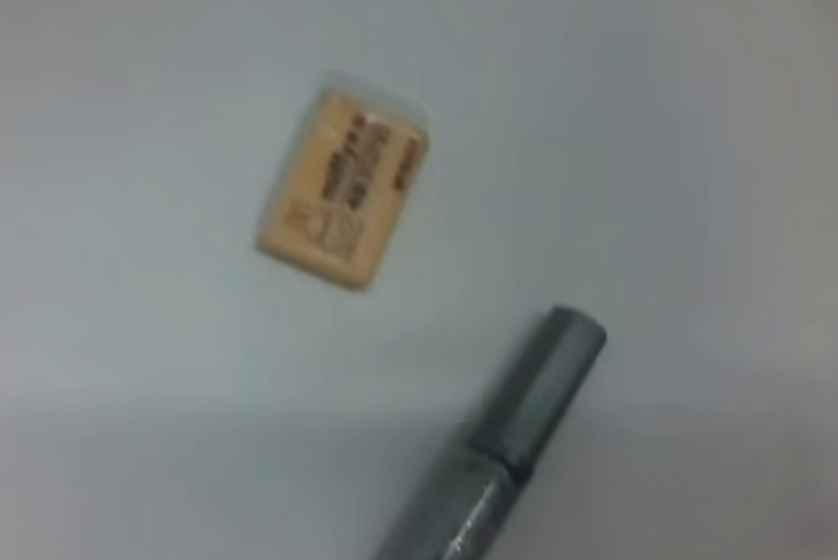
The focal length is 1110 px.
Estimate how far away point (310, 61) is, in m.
0.22
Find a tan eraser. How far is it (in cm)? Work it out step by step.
Pixel: (334, 212)
Edges: (309, 271), (378, 112)
Apparent size = √((378 - 309)² + (271 - 112)²) = 173 px
True size ≈ 3.2 cm
Distance = focal length × true size / apparent size = 1110 × 3.2 / 173 = 20.5 cm
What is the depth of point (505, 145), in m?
0.22
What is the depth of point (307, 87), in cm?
21.5
